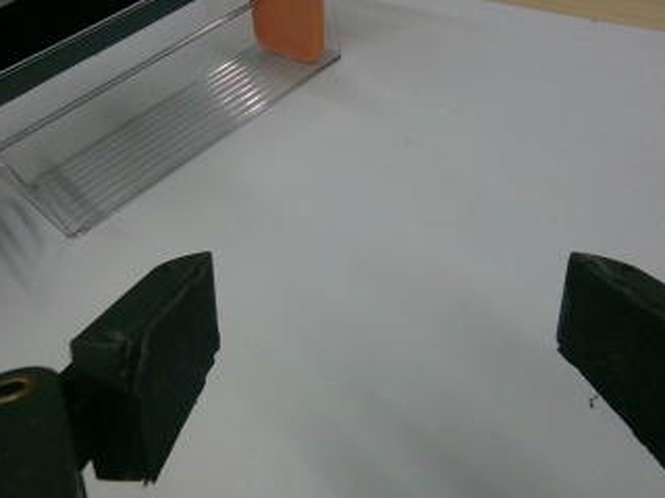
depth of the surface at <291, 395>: 8 in
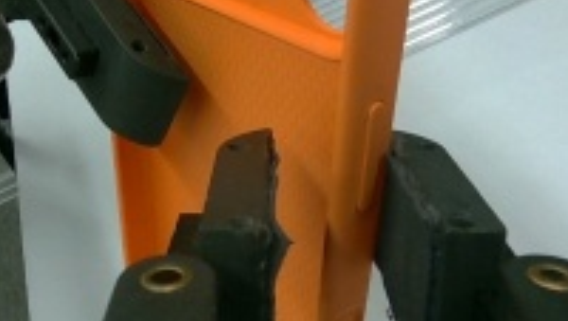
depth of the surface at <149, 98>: 5 in
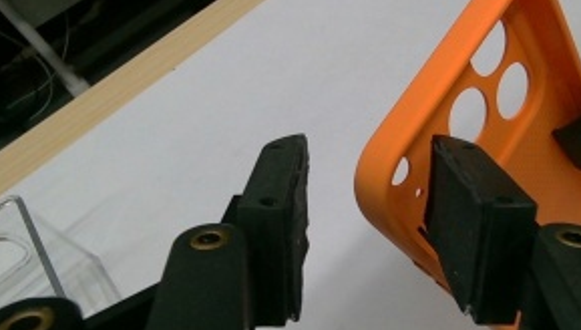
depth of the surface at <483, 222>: 3 in
